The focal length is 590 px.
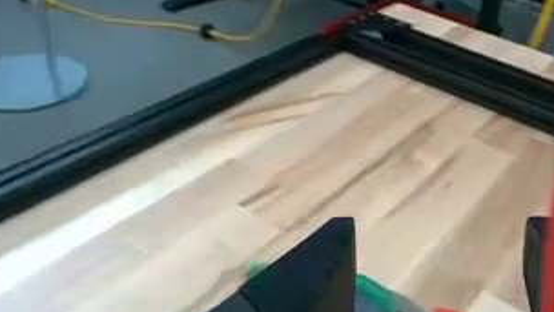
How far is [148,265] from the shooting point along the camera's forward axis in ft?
1.259

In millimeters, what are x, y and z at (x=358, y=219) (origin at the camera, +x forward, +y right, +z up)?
(422, 59, -46)

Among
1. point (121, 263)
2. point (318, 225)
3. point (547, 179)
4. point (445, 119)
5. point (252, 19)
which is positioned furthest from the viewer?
point (252, 19)

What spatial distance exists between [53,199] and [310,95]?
0.805 ft

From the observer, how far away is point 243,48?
2.542 metres

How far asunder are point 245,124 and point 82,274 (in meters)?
0.195

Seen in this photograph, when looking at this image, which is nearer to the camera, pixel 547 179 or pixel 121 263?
pixel 121 263

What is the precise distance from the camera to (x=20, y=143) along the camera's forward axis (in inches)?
75.14

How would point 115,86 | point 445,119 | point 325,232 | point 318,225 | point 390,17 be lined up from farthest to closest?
point 115,86 → point 390,17 → point 445,119 → point 318,225 → point 325,232

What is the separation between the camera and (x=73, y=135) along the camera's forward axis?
1.955 m

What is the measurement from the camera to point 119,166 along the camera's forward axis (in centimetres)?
46.6

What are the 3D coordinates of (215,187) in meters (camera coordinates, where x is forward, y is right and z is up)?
(0.451, -0.043, -0.023)

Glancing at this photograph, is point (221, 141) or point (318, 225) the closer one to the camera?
point (318, 225)

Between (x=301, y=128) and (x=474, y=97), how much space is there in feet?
0.607

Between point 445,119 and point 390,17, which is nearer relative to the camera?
point 445,119

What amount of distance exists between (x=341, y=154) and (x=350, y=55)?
19.4cm

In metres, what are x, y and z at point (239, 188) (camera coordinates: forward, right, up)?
(0.449, -0.026, -0.024)

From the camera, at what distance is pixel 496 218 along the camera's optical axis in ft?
1.400

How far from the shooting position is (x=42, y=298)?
36.3cm

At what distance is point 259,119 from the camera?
0.528 m

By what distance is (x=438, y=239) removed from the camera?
40.7cm

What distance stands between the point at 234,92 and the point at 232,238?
18.0 cm

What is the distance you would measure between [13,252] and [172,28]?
2384 mm
